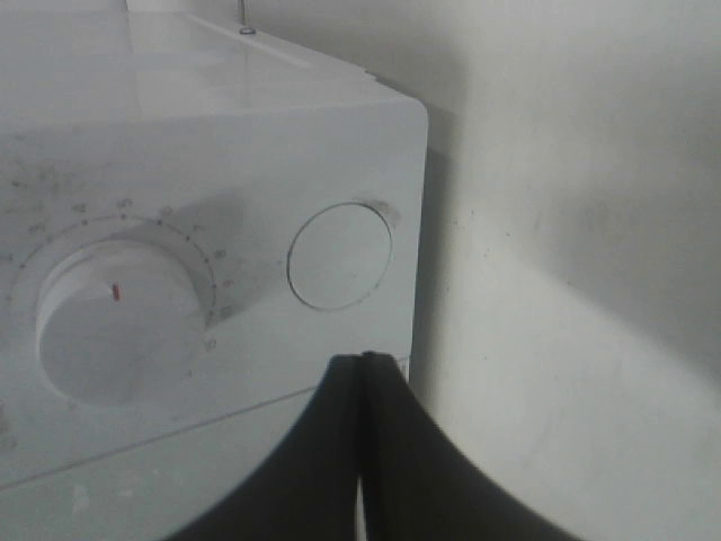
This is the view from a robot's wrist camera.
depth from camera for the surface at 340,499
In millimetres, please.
Roughly 67 millimetres.
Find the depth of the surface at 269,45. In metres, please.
Roughly 0.242 metres.
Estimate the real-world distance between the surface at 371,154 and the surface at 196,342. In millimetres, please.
Roughly 70 millimetres.
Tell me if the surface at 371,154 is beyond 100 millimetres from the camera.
Yes.
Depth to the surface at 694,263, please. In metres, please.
Roughly 0.117 metres.
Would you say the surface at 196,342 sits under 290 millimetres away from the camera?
Yes.
